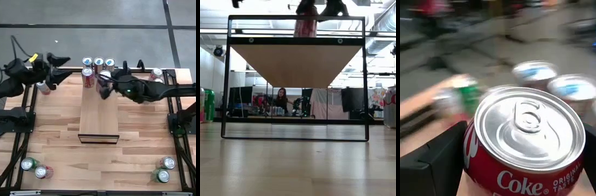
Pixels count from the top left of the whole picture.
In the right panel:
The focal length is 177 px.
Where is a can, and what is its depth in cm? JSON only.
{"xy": [525, 138], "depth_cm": 8.0}
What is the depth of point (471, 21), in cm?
330.1
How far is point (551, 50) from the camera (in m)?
2.906
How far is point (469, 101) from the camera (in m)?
0.527
